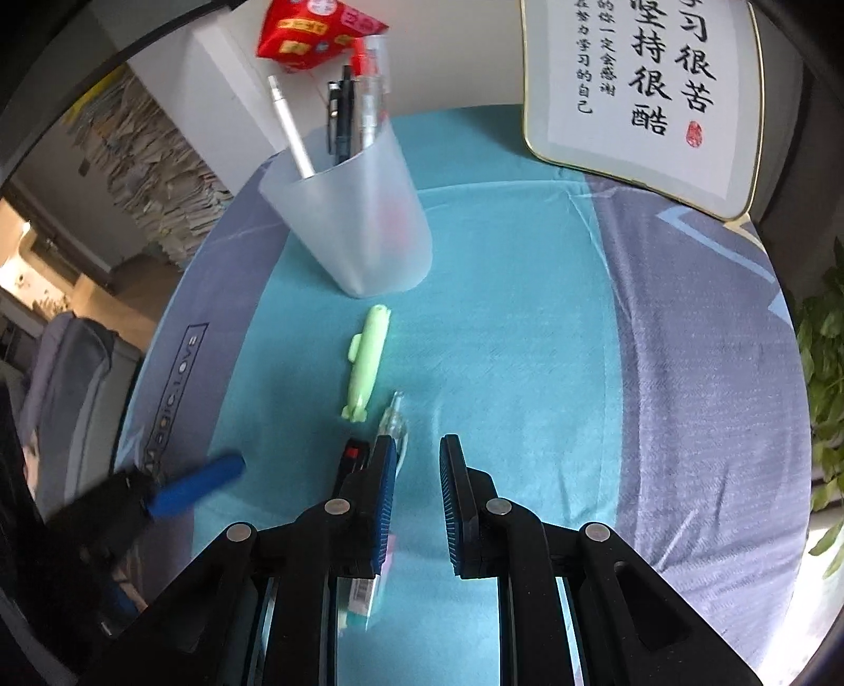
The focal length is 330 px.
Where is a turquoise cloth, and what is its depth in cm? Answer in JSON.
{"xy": [517, 316], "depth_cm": 16.8}
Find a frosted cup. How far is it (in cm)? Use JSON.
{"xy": [347, 222], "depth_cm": 14.3}
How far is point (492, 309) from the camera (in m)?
0.17
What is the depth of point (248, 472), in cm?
17.5
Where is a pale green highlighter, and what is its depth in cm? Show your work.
Location: (366, 363)
Endpoints: (349, 420), (377, 305)
Size in pixels = sqrt((377 - 349)**2 + (420 - 305)**2) = 118 px
True size ~ 6.6 cm
Depth = focal length * true size / size in pixels = 330 * 6.6 / 118 = 18.5 cm
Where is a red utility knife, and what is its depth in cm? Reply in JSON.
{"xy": [353, 453], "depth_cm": 15.2}
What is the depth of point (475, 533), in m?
0.07
